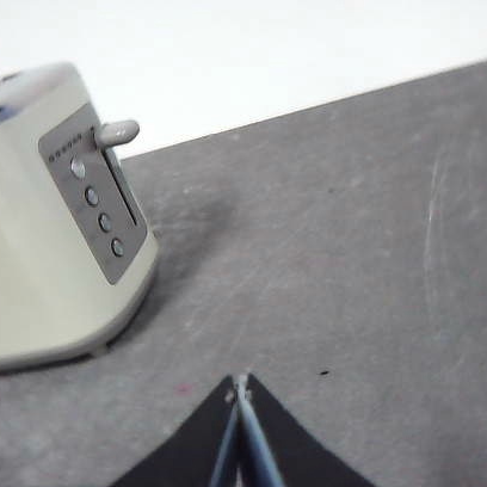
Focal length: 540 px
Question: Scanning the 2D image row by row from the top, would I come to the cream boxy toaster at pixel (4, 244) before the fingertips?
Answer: yes

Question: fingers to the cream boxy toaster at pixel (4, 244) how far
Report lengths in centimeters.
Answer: 26.4

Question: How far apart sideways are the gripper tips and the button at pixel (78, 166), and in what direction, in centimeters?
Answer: left 10.9

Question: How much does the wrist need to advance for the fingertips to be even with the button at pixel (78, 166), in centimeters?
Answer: 26.3

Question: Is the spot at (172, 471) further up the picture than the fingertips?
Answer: no

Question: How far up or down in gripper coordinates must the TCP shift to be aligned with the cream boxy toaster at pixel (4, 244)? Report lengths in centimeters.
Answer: down 2.6

